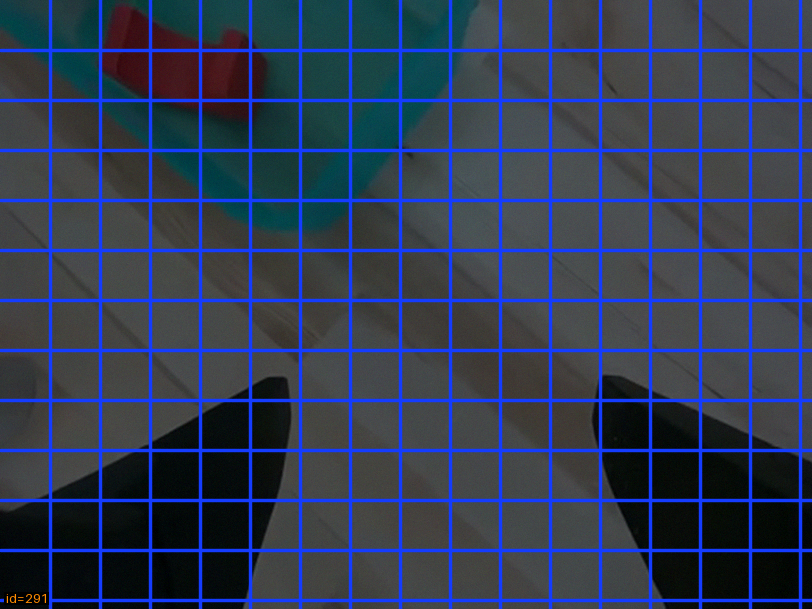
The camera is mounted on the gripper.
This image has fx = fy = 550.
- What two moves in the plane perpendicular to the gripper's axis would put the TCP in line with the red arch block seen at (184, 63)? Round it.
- 10 cm left; 7 cm up
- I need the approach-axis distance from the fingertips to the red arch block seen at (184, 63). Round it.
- 16 cm
